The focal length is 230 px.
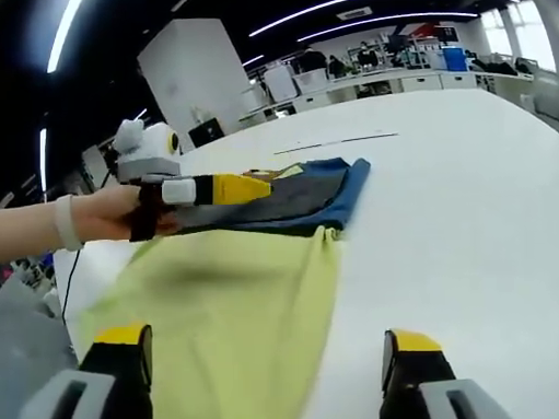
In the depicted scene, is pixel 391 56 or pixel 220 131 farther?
pixel 391 56

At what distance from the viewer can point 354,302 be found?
149 millimetres

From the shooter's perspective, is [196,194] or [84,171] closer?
[196,194]

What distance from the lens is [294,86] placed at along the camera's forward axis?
2158 millimetres

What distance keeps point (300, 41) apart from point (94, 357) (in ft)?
20.99

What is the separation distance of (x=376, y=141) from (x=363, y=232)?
10.36 inches

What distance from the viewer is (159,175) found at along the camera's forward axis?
0.707 feet

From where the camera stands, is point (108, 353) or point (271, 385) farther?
point (271, 385)

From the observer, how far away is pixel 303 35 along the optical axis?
462.2cm

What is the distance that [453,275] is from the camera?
0.423 ft

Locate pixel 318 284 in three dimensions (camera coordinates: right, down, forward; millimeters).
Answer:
(31, 58, 172)

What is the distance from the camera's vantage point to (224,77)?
2689 mm

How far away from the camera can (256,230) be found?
0.907 ft

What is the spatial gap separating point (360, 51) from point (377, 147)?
5399 mm

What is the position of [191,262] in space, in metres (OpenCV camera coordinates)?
(-0.108, 0.065, 0.267)

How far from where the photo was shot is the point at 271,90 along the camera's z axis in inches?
87.65

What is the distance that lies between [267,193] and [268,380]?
151 mm
